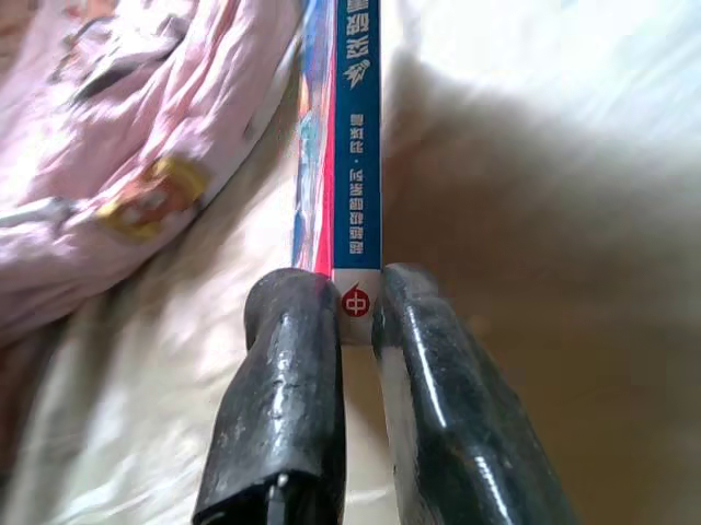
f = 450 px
What depth would a depth sensor at the camera report for the spot at pixel (524, 163)? I need it in centimetres.
Answer:
18.2
I want to know how far the spot at pixel (512, 59) is from the camera. I need it in centimetres.
Answer:
21.1
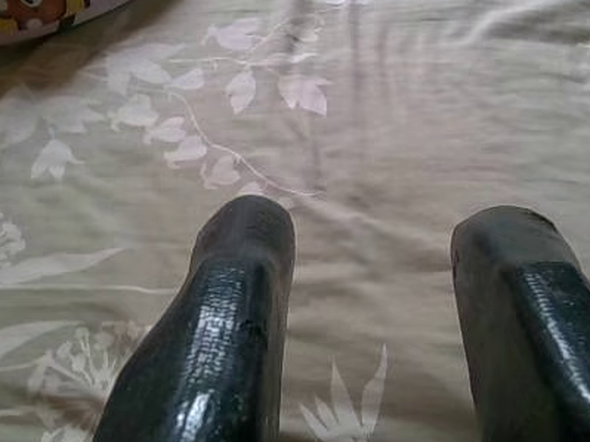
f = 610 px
What depth would a depth sensor at the camera report for the spot at pixel (25, 58)? I need it in centimetres.
Answer:
42.2
I want to know how far the spot at pixel (363, 98) is from the camera. I need it in centimetres.
Answer:
39.5
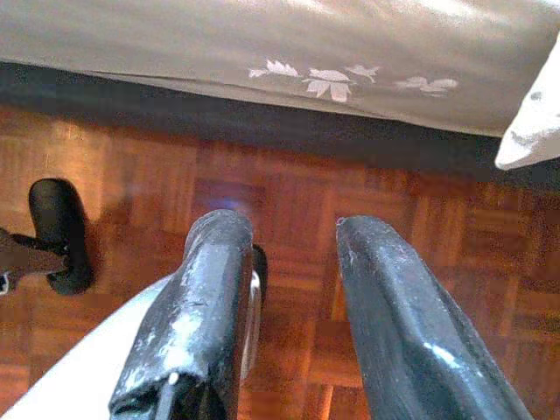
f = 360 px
What depth would a depth sensor at the camera report for the spot at pixel (489, 84)? I need it in centimetres.
Answer:
26.5
I want to know how far the spot at pixel (158, 137) is from the camera. I need it in centimetres.
Answer:
64.0
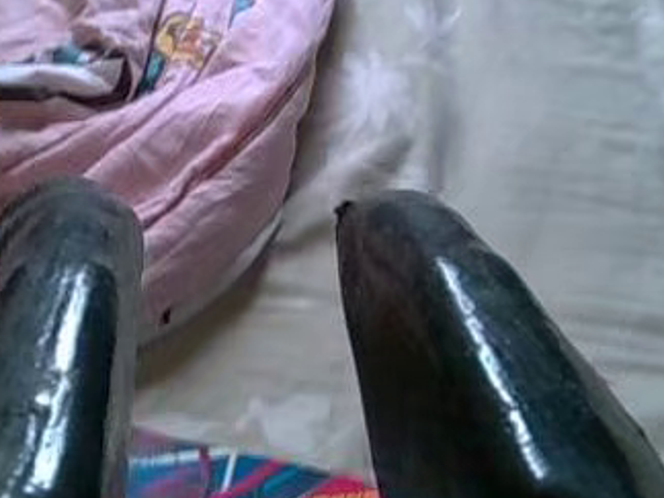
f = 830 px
What depth would a depth sensor at the camera report for the spot at pixel (62, 238)? I need it in centimetres.
Answer:
7.7
I want to know how far the spot at pixel (212, 52) is from the camera. I need it in centimetres.
Answer:
53.3
